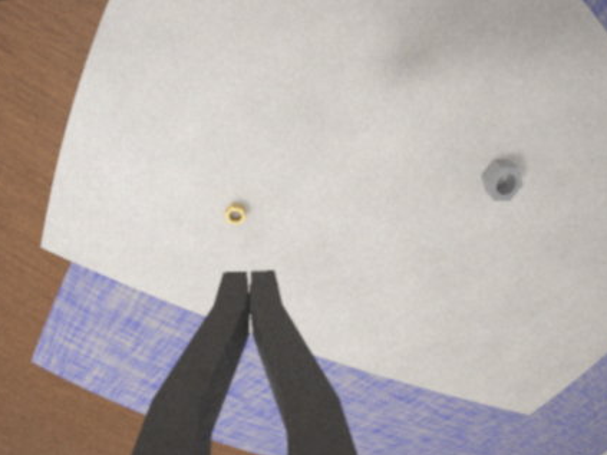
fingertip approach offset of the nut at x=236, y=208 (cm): 12.2
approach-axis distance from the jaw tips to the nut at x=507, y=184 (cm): 12.0
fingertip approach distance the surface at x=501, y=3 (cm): 12.6
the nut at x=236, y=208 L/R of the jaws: left
